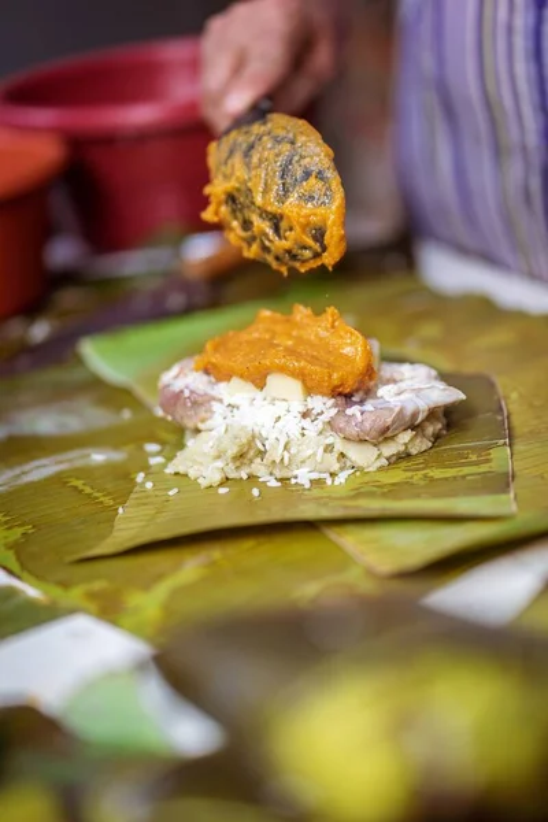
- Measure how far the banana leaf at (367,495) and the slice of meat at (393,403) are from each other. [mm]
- around 53 mm
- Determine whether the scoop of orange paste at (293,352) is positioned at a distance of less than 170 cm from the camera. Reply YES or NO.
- YES
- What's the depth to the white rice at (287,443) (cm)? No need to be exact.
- around 77 cm
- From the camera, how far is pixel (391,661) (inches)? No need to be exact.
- around 25 in
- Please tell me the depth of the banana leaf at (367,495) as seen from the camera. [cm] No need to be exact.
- around 74 cm
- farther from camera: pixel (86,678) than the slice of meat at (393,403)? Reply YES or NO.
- NO
